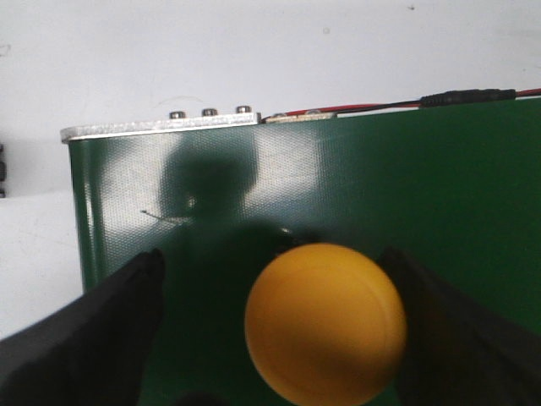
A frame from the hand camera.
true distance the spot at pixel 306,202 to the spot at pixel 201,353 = 0.07 m
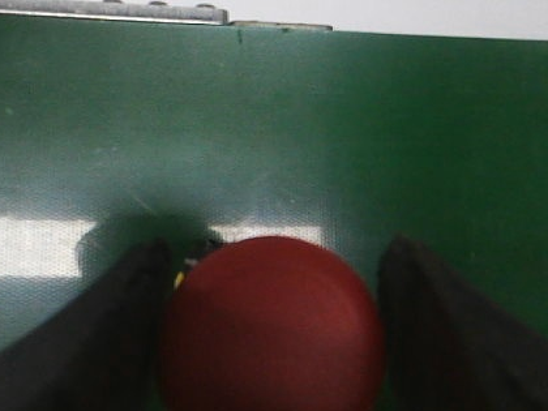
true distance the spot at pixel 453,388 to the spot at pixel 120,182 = 0.12 m
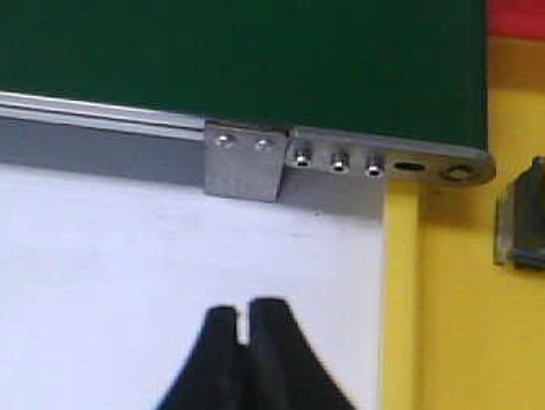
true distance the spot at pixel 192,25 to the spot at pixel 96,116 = 0.05 m
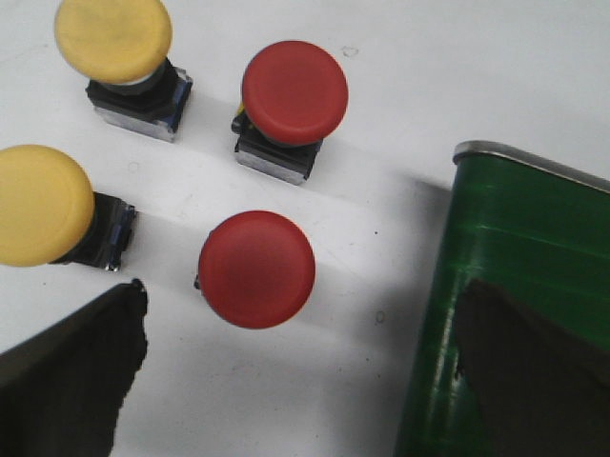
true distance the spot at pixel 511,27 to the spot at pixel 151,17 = 0.21 m
